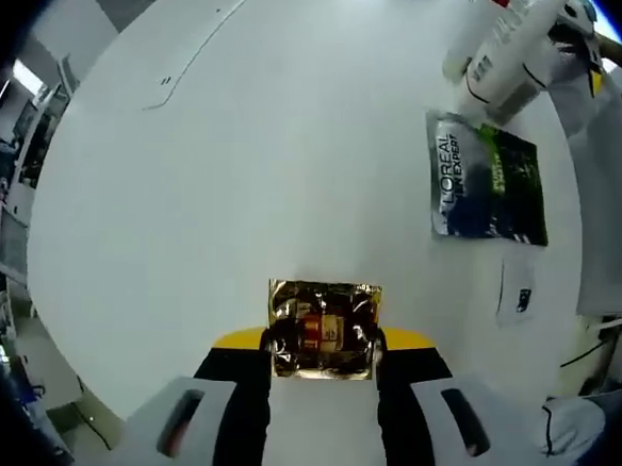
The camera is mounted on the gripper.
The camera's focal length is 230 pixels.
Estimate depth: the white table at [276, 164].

166 millimeters

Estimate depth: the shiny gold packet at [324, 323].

115 millimeters

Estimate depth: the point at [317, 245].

155 millimeters

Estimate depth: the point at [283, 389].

144 millimeters

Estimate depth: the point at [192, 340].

154 millimeters

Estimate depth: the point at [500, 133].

149 millimeters

